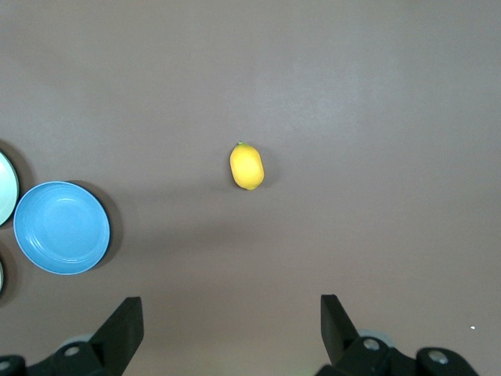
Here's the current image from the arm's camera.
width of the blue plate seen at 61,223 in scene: 19.5 centimeters
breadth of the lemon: 5.7 centimeters
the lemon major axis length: 9.3 centimeters
